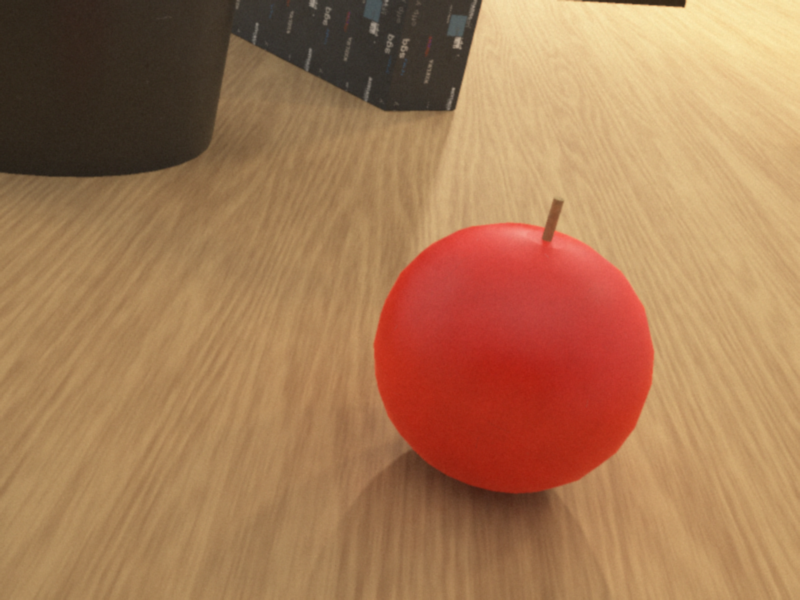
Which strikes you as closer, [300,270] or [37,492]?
[37,492]

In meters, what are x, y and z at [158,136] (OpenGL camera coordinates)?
(-0.092, 0.062, -0.390)

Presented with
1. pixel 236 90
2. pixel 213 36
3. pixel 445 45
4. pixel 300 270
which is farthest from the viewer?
pixel 445 45

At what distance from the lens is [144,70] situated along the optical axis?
0.37m

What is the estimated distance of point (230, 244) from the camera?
34.9 centimetres

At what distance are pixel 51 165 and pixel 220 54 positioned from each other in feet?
0.28

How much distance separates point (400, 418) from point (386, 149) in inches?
10.95

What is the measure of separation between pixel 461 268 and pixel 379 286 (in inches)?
4.75

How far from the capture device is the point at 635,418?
0.23 metres

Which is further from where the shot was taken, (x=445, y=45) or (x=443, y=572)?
(x=445, y=45)

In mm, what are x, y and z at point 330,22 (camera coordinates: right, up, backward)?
(-39, 157, -580)

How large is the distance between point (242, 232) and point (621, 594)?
0.635 ft

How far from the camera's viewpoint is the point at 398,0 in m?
0.54

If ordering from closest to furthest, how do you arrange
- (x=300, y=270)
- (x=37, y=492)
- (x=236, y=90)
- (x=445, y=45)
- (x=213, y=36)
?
1. (x=37, y=492)
2. (x=300, y=270)
3. (x=213, y=36)
4. (x=236, y=90)
5. (x=445, y=45)

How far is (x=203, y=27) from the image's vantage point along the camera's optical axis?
387 millimetres

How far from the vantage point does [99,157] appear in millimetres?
375

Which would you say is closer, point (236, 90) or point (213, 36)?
point (213, 36)

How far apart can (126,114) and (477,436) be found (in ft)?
0.71

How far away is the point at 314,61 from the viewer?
1.951 ft

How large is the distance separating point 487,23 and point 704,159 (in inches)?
14.22

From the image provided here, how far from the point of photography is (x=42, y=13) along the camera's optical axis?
340 millimetres

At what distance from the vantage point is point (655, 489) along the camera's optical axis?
266mm

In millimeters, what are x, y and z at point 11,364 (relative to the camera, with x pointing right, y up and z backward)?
(-96, -16, -253)
